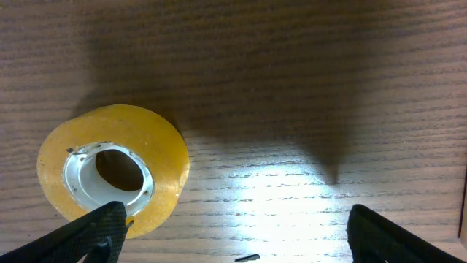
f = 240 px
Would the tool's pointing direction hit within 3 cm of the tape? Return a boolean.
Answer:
false
